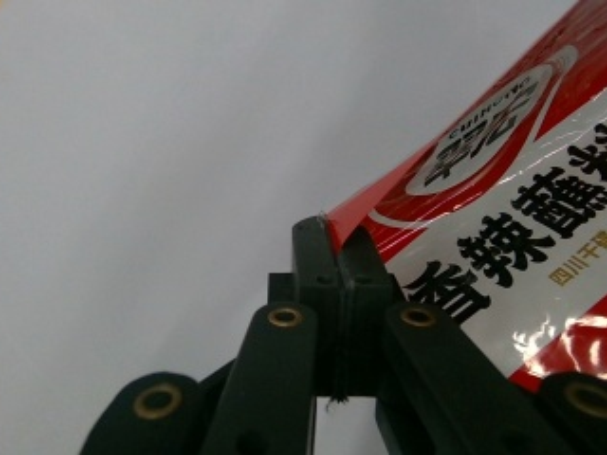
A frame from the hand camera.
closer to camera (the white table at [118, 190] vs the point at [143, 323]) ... The point at [143, 323].
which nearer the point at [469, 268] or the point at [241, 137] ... The point at [469, 268].
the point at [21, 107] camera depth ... 9.5 inches.
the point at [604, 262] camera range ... 5.5 inches.
